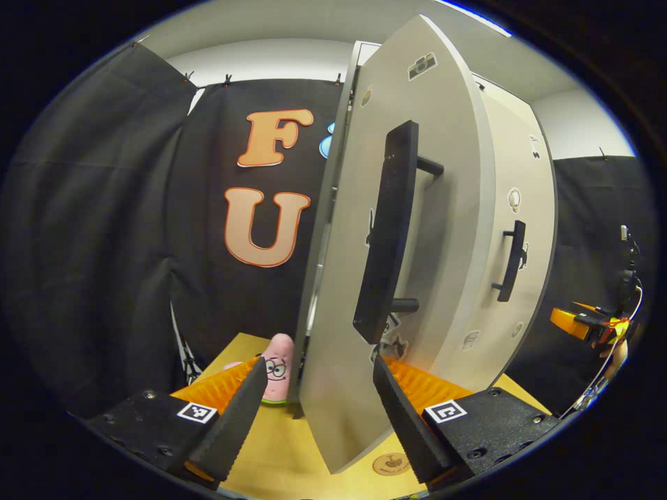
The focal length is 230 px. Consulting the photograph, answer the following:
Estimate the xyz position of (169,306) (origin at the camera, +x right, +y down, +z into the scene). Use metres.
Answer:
(-0.636, 0.250, 0.670)

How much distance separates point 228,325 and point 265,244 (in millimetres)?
414

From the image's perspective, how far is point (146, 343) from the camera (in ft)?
1.738

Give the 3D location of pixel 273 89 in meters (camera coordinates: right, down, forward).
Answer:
(-0.270, -0.866, 0.763)

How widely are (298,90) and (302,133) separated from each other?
1.029 feet

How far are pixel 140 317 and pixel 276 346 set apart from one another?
0.558m

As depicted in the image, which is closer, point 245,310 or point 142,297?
point 142,297

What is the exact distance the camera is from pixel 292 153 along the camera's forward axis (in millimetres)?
759

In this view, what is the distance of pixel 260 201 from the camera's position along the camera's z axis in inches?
30.02

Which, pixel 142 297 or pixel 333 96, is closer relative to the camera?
pixel 142 297

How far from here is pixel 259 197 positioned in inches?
30.00

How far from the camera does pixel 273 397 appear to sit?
1.292 ft

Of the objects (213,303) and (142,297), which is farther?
(213,303)

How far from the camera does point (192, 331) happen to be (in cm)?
74.1

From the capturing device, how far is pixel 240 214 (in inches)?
30.02

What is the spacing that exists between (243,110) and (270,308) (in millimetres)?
988

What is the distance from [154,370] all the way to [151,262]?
0.490 meters

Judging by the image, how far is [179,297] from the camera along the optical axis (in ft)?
2.332

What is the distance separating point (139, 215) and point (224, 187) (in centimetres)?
35.7

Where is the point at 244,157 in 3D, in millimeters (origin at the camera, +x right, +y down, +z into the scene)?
(-346, -414, 755)

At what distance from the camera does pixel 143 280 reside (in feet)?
1.854
